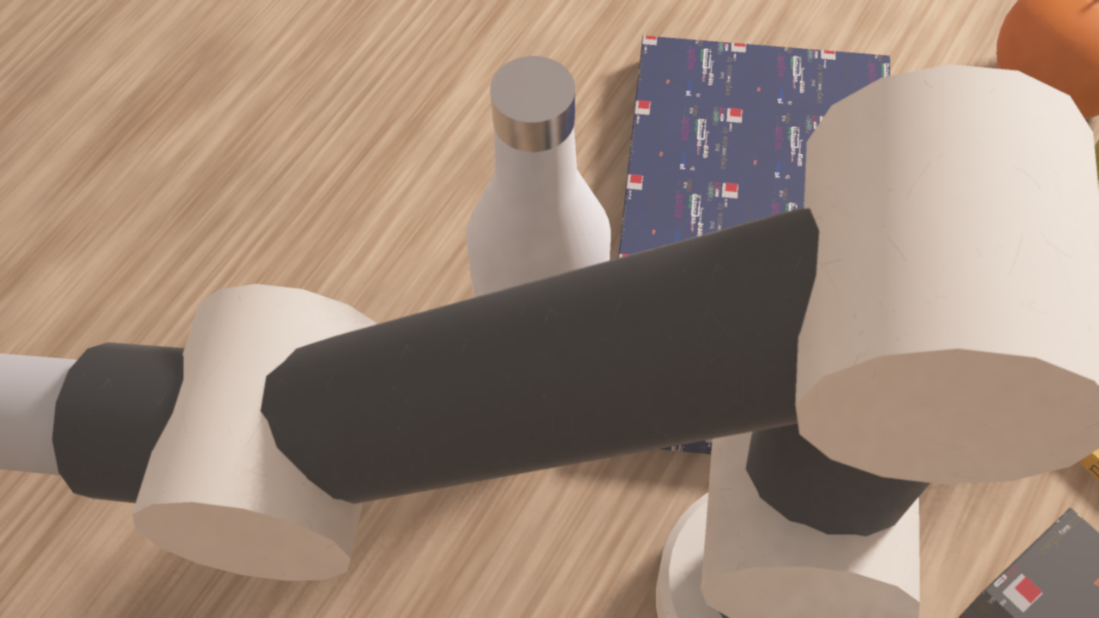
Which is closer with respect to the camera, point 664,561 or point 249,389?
point 249,389

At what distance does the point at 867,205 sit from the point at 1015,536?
34.8cm

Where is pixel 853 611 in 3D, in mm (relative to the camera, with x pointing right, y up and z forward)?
(108, -107, 449)

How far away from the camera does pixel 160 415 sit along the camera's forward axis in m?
0.44

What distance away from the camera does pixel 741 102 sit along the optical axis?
0.70 m

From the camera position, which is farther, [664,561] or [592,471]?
[592,471]

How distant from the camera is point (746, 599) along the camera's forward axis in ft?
1.49

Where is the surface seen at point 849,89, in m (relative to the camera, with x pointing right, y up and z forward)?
(0.168, 0.123, 0.708)

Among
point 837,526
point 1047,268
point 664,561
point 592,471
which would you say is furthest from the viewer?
point 592,471

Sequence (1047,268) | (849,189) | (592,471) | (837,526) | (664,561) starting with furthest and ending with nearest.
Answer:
(592,471)
(664,561)
(837,526)
(849,189)
(1047,268)

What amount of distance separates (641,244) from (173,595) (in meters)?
0.29

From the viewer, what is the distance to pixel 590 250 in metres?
0.51

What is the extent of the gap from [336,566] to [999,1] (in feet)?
1.81

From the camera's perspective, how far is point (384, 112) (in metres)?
0.73

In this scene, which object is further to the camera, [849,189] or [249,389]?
[249,389]

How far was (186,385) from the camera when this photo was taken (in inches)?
17.25

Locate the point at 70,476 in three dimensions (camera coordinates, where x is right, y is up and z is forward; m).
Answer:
(-0.171, -0.060, 0.453)

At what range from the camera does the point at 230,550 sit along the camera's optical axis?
448mm

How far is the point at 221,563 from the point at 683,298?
0.718 ft

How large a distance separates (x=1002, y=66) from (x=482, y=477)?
44.6 cm

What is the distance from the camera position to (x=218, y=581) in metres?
0.59

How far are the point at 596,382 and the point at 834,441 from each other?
68 mm

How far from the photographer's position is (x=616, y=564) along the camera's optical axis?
23.50 inches
